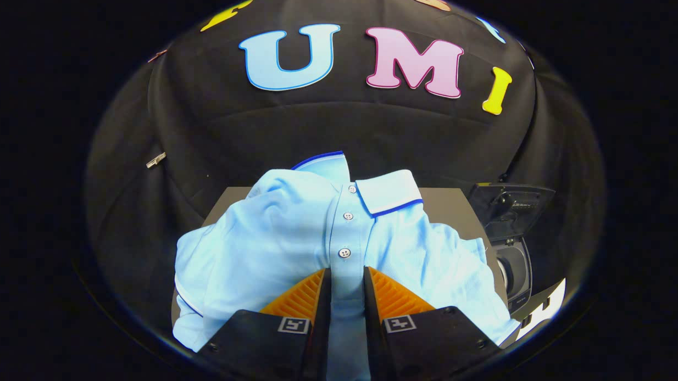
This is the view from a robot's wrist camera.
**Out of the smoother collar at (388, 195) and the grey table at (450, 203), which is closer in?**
The smoother collar

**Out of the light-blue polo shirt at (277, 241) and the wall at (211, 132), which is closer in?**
The light-blue polo shirt

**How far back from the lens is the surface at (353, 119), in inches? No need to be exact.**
About 24in

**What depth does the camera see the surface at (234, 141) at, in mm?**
About 606mm

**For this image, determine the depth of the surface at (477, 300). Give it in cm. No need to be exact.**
About 9cm

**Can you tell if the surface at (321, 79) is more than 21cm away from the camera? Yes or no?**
Yes

